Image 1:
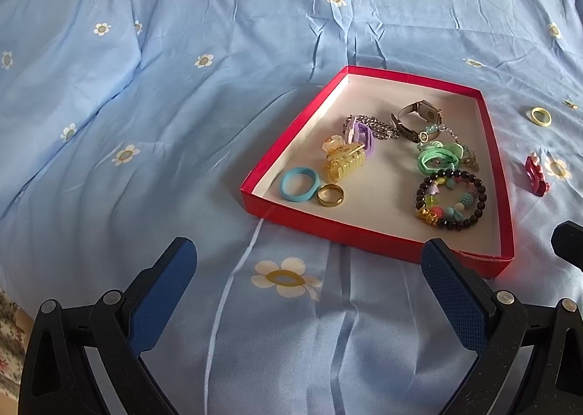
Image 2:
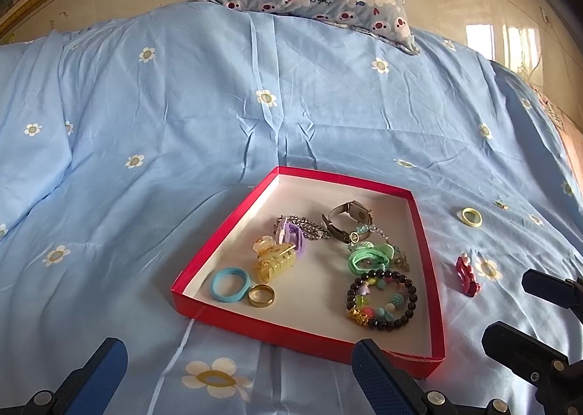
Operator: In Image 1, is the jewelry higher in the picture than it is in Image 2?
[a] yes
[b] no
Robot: [a] yes
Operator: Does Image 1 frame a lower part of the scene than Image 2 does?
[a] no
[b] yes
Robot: [b] yes
